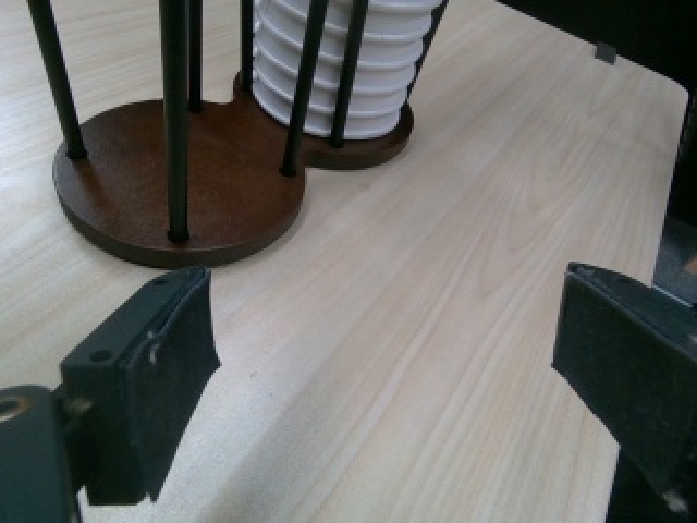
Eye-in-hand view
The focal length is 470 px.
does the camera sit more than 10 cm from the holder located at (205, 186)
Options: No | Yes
Yes
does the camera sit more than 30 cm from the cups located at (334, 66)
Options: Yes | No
No
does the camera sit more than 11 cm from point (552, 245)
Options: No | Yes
Yes
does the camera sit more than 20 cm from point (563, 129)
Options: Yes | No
Yes
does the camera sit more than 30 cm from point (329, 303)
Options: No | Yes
No
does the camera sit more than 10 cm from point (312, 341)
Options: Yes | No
Yes
